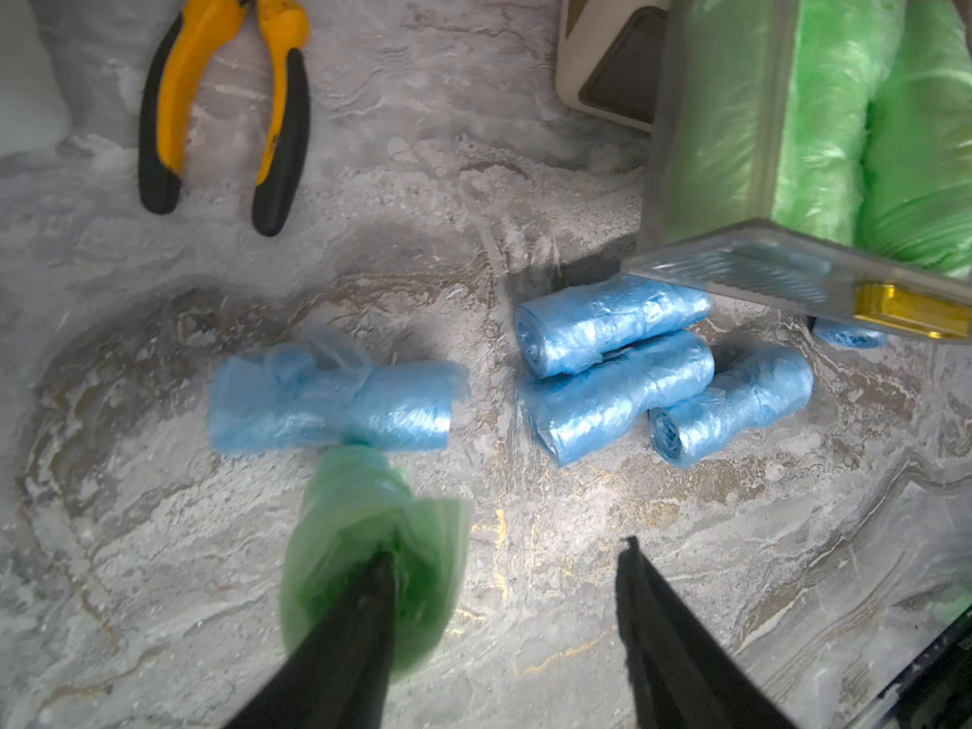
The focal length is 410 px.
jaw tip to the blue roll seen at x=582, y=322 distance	0.127 meters.
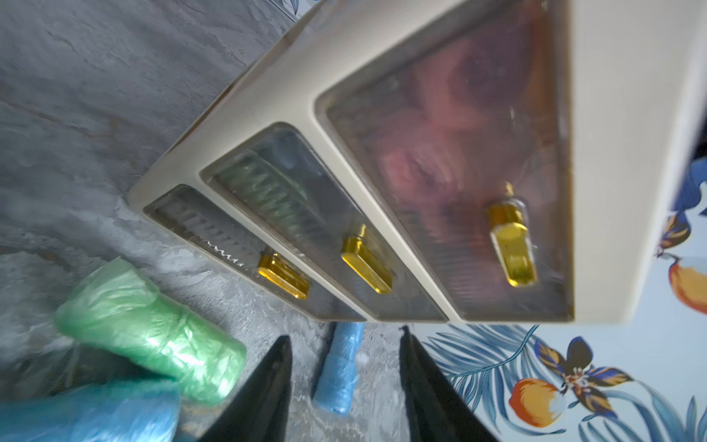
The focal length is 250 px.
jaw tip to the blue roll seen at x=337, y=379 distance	0.199 meters.
